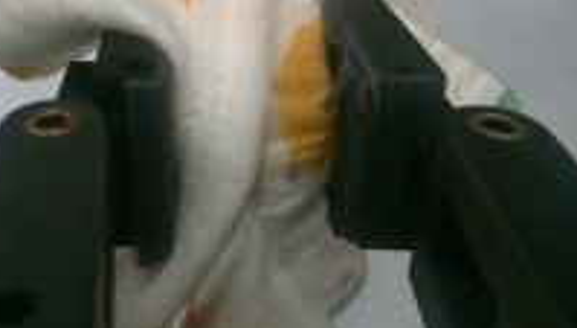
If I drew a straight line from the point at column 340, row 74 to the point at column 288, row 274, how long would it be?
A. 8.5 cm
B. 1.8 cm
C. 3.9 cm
C.

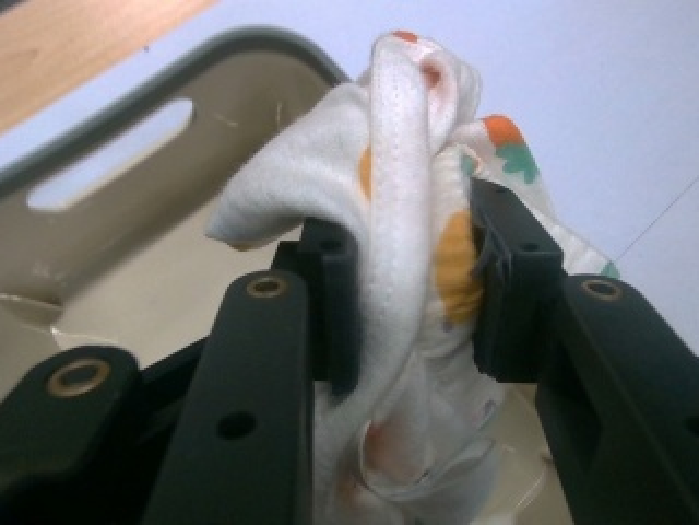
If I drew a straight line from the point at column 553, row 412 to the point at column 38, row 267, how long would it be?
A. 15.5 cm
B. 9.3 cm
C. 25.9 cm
C.

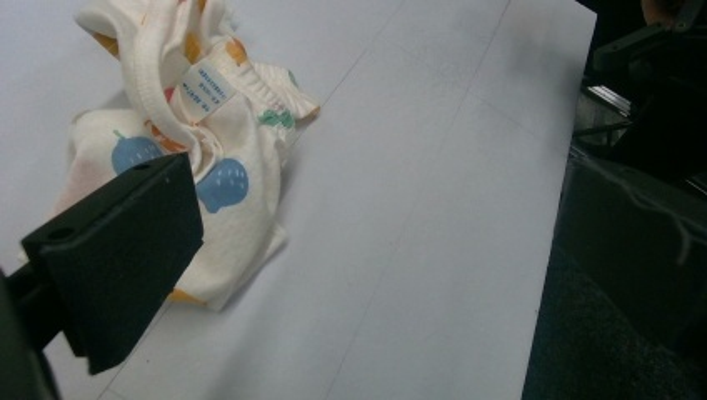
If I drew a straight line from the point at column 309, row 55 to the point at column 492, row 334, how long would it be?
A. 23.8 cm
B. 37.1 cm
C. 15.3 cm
A.

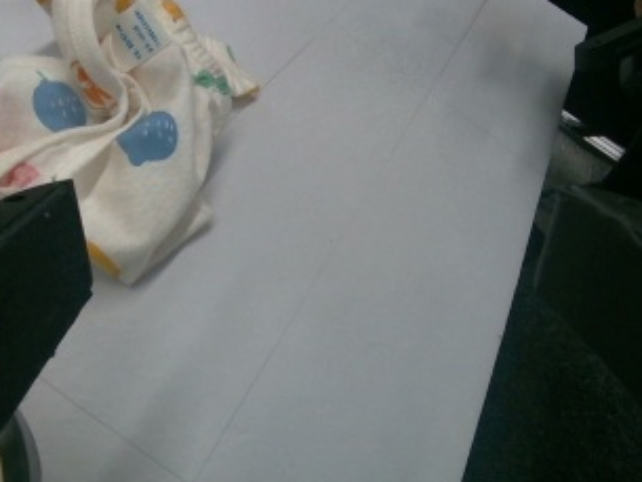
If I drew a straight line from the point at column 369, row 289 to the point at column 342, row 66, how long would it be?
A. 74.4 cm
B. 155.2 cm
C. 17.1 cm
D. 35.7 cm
C.

